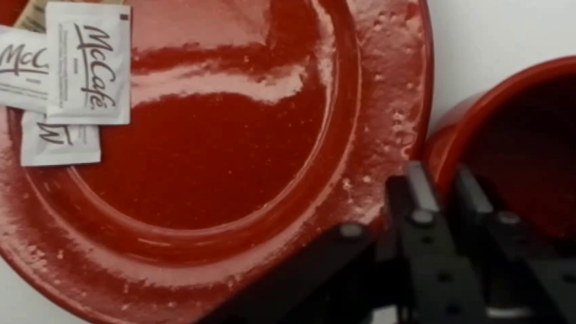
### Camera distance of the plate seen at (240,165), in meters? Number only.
0.257

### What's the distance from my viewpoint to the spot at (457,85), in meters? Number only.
0.228

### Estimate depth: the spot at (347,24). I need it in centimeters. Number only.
22.9

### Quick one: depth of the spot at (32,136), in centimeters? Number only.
27.4

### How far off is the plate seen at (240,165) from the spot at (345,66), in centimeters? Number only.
7.3

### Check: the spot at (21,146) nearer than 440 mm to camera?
yes

